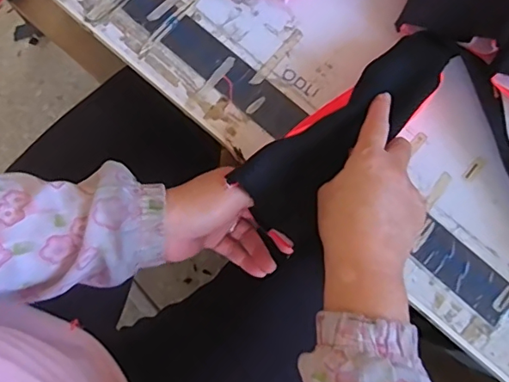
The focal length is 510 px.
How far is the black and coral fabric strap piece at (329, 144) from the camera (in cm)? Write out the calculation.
Edges: (251, 213), (456, 48)
Actual size ≈ 22.7 cm
Apparent size = sqrt((456 - 251)^2 + (213 - 48)^2) = 263 px
Depth = focal length * actual size / apparent size = 510 * 22.7 / 263 = 44.0 cm
